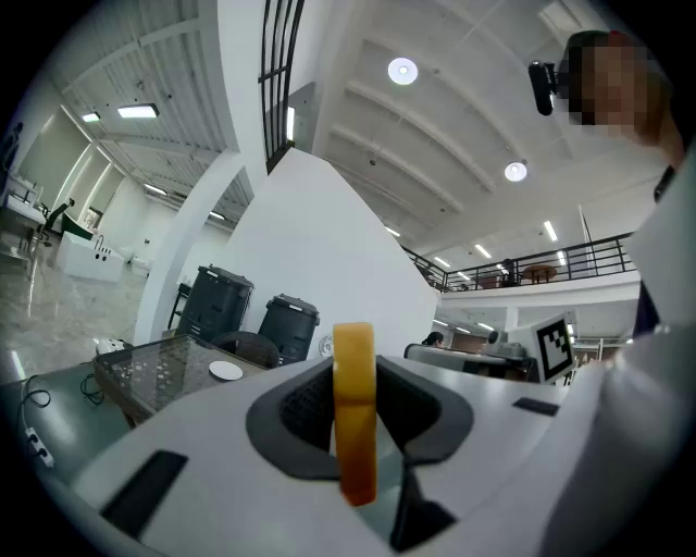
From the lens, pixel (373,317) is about 2.73 m away.
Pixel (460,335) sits 7.70 m from the camera.
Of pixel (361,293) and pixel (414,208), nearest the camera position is pixel (361,293).
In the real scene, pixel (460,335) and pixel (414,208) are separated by 7.07 m, point to point.
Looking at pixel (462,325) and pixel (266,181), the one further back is pixel (462,325).
